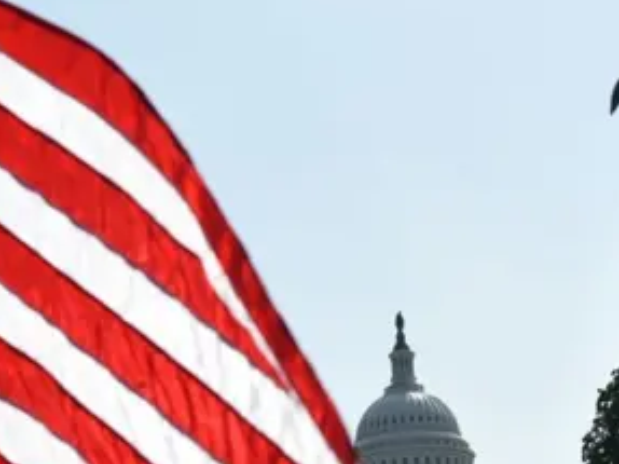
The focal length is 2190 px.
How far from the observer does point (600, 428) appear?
55.0 m

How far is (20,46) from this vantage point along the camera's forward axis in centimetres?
779

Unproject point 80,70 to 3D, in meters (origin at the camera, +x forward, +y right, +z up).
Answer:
(7.95, -0.83, 0.59)

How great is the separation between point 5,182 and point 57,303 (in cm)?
47

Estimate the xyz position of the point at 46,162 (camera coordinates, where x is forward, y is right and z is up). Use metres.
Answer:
(7.82, -0.95, 0.25)

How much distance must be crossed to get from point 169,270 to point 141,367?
40 centimetres

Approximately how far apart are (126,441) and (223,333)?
709mm

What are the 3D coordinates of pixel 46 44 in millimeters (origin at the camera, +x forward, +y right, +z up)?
(7875, -953, 680)

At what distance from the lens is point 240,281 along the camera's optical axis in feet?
27.6

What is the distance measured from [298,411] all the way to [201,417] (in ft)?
1.73

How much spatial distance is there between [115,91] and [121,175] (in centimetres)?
31

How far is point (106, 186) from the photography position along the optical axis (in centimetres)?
799

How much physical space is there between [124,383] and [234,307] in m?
0.70

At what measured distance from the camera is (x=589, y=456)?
54.8 meters

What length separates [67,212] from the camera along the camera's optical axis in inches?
309

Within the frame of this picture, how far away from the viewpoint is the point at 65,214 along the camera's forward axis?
785cm

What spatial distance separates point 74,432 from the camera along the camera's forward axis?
24.9 feet

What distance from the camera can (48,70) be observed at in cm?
785
